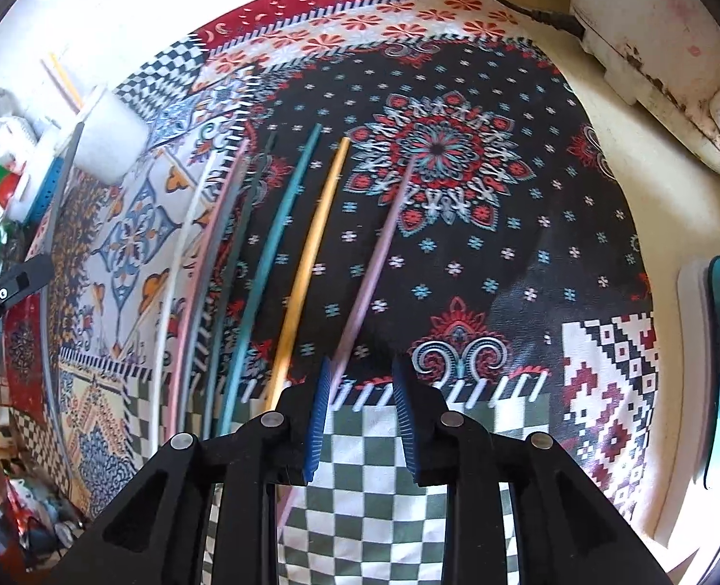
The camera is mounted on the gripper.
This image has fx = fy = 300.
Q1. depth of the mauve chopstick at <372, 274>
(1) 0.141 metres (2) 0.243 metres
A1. 1

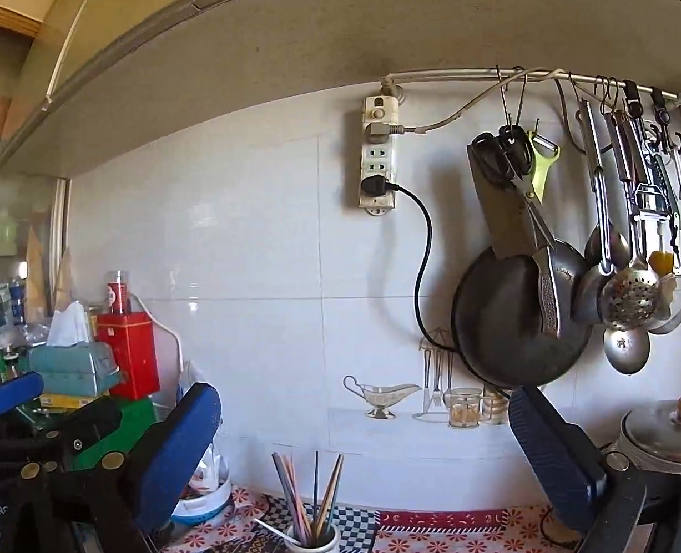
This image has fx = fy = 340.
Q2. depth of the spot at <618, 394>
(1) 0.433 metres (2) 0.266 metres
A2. 1

